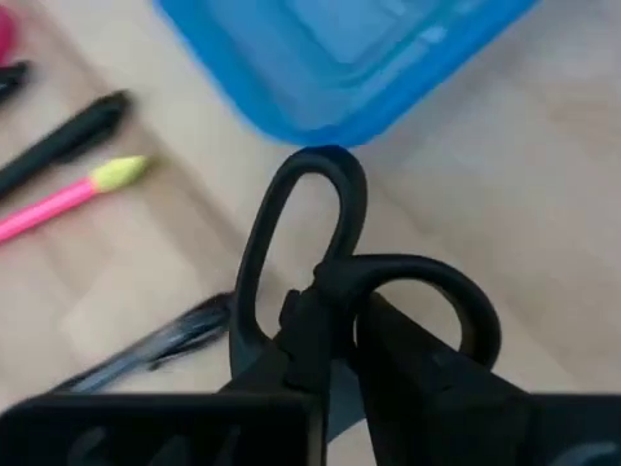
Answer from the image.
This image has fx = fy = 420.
the spot at pixel <135, 95> distance from lens: 0.163 metres
the spot at pixel <608, 211> distance from lens: 0.120 metres
the spot at pixel <458, 405> distance from lens: 0.049 metres
the spot at pixel <21, 229> distance from lens: 0.179 metres
the spot at pixel <177, 92> distance from lens: 0.158 metres
the spot at pixel <164, 40> distance from lens: 0.159 metres
the spot at pixel <83, 91> z-depth: 0.171 metres
3D distance between the spot at pixel <164, 40> and the spot at pixel <21, 229>: 0.102 metres
